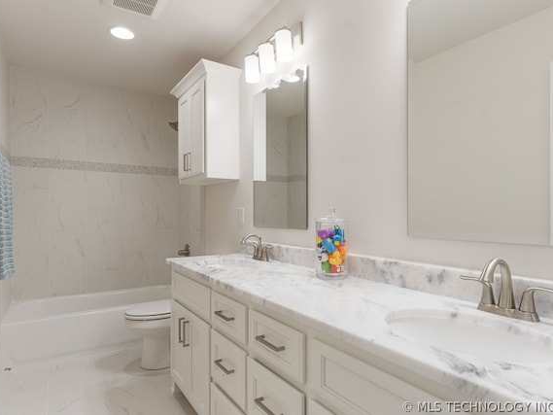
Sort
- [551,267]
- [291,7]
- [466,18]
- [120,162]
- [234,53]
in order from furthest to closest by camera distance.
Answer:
[120,162] → [234,53] → [291,7] → [466,18] → [551,267]

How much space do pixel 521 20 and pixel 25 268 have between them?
386 cm

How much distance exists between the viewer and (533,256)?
1010 millimetres

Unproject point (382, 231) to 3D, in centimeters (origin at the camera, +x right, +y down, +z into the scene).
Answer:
(45, 10, 147)

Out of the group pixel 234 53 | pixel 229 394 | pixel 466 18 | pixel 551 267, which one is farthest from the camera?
pixel 234 53

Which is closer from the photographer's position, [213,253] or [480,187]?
[480,187]

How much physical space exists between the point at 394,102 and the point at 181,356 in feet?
5.79

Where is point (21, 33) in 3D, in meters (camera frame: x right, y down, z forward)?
(-1.85, -1.26, 2.54)

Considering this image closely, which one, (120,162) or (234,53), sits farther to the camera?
(120,162)

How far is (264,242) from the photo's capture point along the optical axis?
2.29 metres

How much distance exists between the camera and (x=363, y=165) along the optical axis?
1.56 m

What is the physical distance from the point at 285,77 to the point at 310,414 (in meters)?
1.78

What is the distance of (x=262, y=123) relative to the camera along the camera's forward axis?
7.52ft

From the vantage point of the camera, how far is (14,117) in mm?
3131

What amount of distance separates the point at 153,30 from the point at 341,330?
2.48 m

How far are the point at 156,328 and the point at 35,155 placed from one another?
2.06m

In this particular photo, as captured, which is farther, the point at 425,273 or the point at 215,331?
the point at 215,331

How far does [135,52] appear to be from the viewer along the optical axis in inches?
111

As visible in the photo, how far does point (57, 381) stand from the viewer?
2.42m

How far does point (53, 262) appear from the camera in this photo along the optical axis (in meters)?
3.29

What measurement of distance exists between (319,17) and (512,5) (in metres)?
1.00

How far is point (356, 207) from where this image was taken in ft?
5.23

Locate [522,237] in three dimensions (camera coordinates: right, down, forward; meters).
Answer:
(0.74, 0.09, 1.03)
